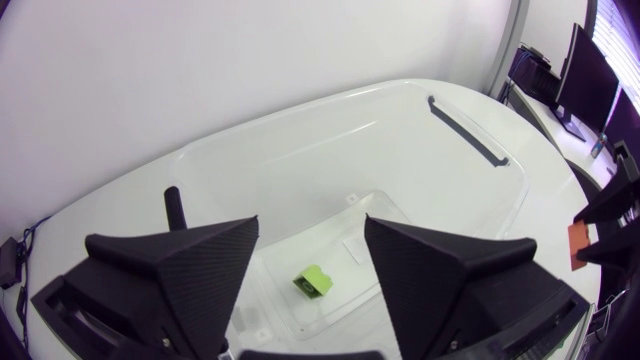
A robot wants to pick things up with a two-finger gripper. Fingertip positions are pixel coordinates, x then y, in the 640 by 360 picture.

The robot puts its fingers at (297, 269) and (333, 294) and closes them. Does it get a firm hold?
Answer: Yes

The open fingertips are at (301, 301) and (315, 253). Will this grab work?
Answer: Yes

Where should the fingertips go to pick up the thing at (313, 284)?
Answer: [[304, 294], [326, 265]]

